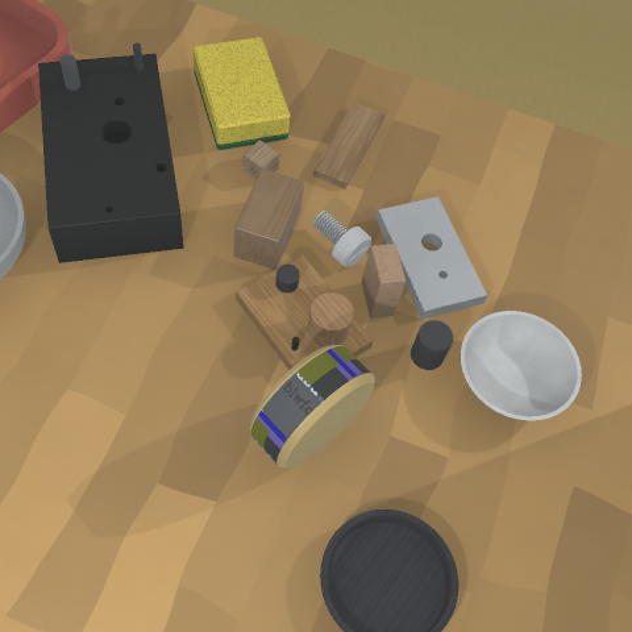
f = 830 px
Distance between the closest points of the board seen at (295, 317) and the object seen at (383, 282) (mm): 15 millimeters
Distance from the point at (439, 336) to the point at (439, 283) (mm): 59 millimeters
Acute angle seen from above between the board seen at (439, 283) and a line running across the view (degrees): 71 deg
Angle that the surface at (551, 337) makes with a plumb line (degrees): 30 deg
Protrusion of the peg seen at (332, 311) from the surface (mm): 26 millimeters
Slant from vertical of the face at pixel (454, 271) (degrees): 90 deg
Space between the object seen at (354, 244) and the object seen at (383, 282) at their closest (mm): 15 millimeters
